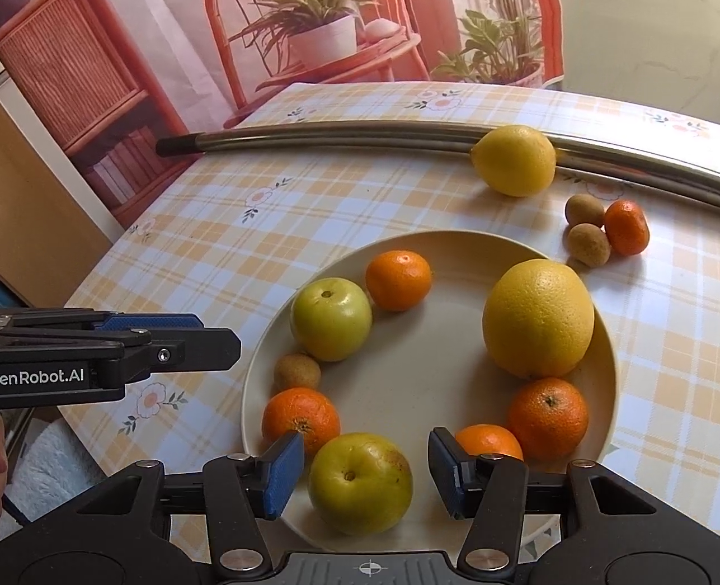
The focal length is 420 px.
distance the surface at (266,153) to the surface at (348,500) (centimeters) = 43.6
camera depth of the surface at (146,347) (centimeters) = 14.2
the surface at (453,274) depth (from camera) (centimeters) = 25.8
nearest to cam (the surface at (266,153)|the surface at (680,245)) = surface at (680,245)
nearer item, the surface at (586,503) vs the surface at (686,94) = surface at (586,503)
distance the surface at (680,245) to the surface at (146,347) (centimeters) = 32.0
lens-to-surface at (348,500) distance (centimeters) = 13.4
